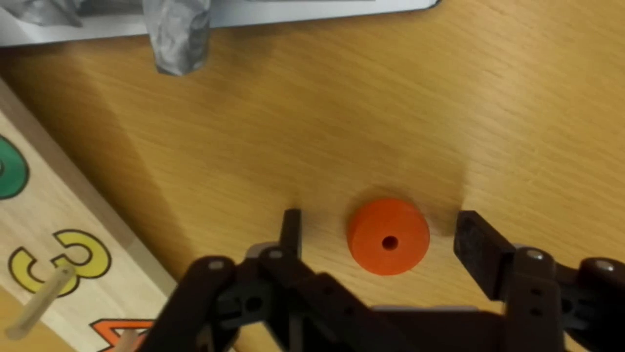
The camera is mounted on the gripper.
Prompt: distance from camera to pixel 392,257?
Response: The distance from the camera to pixel 392,257 is 16.8 cm.

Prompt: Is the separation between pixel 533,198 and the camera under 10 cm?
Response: No.

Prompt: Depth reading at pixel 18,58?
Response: The range from the camera to pixel 18,58 is 13.7 cm.

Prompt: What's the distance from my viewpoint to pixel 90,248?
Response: Seen from the camera, pixel 90,248 lies at a depth of 14.2 cm.

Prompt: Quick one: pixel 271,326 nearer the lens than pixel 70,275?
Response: Yes.

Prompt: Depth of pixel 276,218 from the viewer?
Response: The camera is separated from pixel 276,218 by 16.7 cm.

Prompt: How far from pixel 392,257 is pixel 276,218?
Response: The actual distance between pixel 276,218 and pixel 392,257 is close to 5.7 cm.

